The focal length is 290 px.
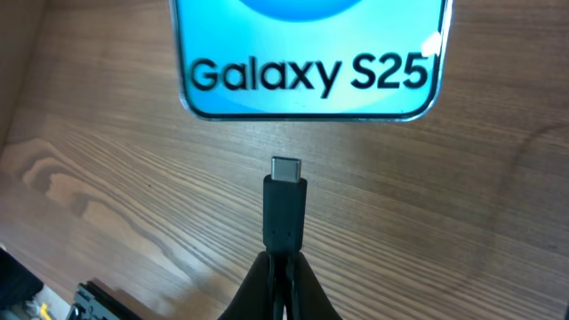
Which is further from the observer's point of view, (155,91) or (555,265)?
(155,91)

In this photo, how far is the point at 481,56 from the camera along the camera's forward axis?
281mm

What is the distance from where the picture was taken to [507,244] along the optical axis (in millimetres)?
252

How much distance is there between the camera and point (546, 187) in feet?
0.81

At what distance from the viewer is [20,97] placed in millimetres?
644

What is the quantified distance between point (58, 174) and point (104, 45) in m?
0.26

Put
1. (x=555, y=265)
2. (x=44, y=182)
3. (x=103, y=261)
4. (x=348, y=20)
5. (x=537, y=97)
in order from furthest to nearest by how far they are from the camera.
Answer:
(x=44, y=182) → (x=103, y=261) → (x=537, y=97) → (x=555, y=265) → (x=348, y=20)

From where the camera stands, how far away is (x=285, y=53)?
7.4cm

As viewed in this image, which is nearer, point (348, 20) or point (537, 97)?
point (348, 20)

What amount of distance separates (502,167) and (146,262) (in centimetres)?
45.6

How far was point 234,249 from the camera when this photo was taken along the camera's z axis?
0.36 metres

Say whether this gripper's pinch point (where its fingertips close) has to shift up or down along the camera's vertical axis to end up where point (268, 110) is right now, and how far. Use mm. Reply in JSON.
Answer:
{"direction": "up", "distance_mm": 48}

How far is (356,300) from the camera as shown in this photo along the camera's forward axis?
0.975ft

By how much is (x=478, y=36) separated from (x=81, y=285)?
2.049ft

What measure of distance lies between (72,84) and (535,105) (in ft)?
2.36

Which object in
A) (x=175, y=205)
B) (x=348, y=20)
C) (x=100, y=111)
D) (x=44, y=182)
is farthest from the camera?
(x=44, y=182)

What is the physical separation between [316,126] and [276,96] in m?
0.27

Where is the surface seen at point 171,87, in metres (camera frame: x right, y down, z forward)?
(-0.173, -0.112, 0.451)

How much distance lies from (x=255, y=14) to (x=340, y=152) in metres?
0.27

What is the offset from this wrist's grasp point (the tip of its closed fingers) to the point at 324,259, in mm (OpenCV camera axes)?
(48, 75, 221)

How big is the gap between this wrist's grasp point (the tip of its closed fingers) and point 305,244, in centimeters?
24.2

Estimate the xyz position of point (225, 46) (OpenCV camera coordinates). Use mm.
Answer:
(-15, -29, 75)

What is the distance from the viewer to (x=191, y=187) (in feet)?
1.33

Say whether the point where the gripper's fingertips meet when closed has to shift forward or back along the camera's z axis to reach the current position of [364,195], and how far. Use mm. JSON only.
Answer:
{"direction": "forward", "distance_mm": 214}

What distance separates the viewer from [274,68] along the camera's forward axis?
7.5 cm

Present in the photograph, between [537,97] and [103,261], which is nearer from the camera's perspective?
[537,97]

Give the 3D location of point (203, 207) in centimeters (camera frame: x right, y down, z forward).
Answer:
(-10.7, 6.6, 39.3)
